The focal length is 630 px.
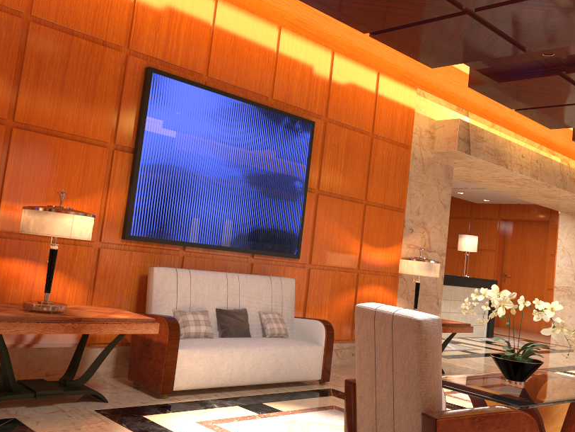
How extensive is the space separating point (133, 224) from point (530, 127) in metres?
7.30

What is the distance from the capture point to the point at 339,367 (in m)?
6.92

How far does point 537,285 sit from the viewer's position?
49.2ft

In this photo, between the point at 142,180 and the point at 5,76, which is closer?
the point at 5,76

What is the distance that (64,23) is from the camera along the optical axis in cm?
481

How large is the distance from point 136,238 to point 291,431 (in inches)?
81.0

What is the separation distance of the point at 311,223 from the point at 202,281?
1.67m

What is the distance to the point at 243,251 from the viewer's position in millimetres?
5988

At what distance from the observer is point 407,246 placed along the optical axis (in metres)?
7.92

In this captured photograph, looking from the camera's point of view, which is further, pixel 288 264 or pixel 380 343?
pixel 288 264

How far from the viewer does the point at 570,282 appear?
1276 centimetres

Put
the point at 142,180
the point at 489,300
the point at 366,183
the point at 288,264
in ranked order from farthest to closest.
the point at 489,300 > the point at 366,183 > the point at 288,264 > the point at 142,180

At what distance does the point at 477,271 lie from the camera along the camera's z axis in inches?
621

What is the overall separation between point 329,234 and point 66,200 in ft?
9.75

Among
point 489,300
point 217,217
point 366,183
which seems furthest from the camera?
point 489,300

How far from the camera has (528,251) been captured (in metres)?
15.2

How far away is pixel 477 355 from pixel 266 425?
600 cm

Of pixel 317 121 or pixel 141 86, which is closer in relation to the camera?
pixel 141 86

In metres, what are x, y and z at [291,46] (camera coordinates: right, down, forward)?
(0.04, -1.75, 6.41)

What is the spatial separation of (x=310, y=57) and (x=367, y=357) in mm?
4345

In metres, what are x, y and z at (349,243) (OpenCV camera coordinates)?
(0.71, 0.31, 7.10)

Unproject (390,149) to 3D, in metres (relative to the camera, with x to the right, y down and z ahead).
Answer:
(1.25, -0.81, 7.55)

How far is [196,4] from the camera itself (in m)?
5.61
